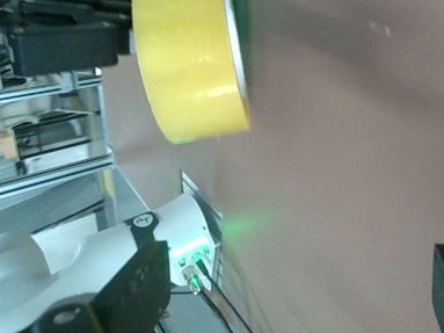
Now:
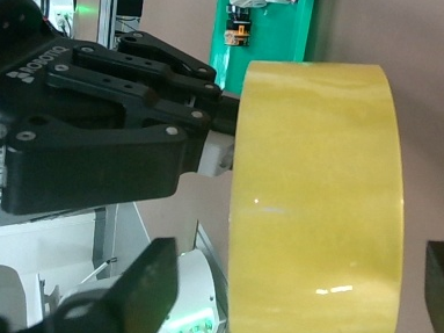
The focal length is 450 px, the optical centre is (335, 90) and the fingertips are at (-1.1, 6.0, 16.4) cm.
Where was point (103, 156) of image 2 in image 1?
[66, 39]
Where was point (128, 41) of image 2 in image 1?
out of view
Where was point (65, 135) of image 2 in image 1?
[41, 29]
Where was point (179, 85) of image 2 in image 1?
[110, 6]
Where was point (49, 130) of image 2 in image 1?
[31, 27]
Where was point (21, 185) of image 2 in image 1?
[23, 58]
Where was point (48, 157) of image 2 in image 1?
[34, 39]
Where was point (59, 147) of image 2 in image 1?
[40, 33]
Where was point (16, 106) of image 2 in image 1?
[7, 22]
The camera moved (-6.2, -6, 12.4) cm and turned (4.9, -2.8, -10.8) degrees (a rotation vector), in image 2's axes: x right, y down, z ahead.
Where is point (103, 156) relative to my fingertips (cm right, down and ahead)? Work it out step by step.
Same point in image 1: (66, 39)
Lens distortion: small
Without the rotation = (66, 39) rotated by (-4.9, 2.8, 10.8) degrees = (108, 33)
Parallax in y = 33 − 156 = -123 px
Pixels from centre = 33 − 90 = -57 px
Depth = (focal length × move down − pixels from centre × move ahead) / parallax = (450 × (-6) − (-57) × 12.4) / (-123) = (-2700 − (-706.8)) / (-123) = -1993.2 / (-123) = 16.2 cm
Right of the camera = (x − centre x) × depth / focal length = (103 − 335) × 16.2 / 450 = -8.4 cm
Down from the camera = (y − centre y) × depth / focal length = (156 − 90) × 16.2 / 450 = 2.4 cm
From the fingertips = (right, down, depth) − fingertips = (-8.4, 2.4, 16.2) − (-1.1, 6.0, 16.4) = (-7.3, -3.6, -0.2) cm
Between the fingers? no
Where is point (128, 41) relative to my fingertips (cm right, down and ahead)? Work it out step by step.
Same point in image 1: out of view, so can't triangulate
Estimated depth ≈ 23.7 cm
Right of the camera = (x − centre x) × depth / focal length = (128 − 335) × 23.7 / 450 = -10.9 cm
Down from the camera = (y − centre y) × depth / focal length = (41 − 90) × 23.7 / 450 = -2.6 cm
From the fingertips = (right, down, depth) − fingertips = (-10.9, -2.6, 23.7) − (-1.1, 6.0, 16.4) = (-9.8, -8.6, 7.3) cm
Between the fingers? no
